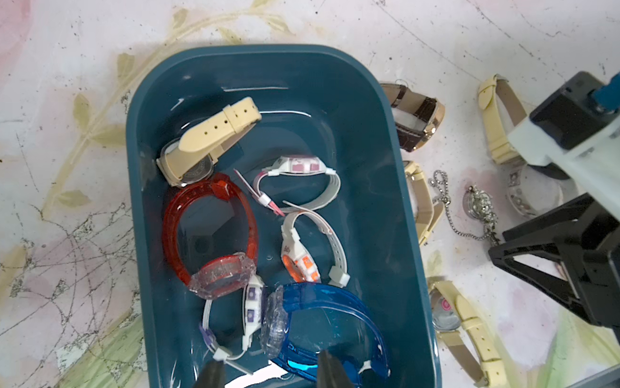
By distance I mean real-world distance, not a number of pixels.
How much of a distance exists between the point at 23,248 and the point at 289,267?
179 mm

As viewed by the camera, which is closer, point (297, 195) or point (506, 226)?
point (297, 195)

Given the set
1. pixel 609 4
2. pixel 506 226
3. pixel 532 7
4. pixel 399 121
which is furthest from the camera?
pixel 609 4

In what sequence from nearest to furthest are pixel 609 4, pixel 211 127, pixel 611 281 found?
1. pixel 211 127
2. pixel 611 281
3. pixel 609 4

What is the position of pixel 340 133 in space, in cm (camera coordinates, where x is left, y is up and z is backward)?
(-2.3, 4.7, -26.8)

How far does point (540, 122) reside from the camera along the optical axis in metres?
0.217

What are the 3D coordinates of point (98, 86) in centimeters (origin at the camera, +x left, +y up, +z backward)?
(15.5, 7.4, -21.7)

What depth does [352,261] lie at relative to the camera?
0.850 feet

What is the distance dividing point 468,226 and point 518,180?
63 mm

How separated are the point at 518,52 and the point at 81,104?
0.412 meters

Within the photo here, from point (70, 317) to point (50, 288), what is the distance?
0.071 feet

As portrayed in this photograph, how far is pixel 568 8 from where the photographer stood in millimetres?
395

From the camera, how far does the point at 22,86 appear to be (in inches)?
7.88

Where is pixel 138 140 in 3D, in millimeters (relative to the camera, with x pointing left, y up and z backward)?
(94, 27, -164)

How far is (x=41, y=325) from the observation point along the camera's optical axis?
0.610ft

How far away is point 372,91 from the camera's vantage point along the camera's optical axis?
218 mm

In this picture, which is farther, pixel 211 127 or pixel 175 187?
pixel 175 187

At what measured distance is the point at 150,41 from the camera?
234 mm

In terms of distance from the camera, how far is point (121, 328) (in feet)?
0.662

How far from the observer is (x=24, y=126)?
0.197 meters

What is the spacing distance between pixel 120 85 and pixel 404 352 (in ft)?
0.878

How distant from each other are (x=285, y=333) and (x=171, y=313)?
0.246 ft

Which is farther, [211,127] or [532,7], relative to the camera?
[532,7]
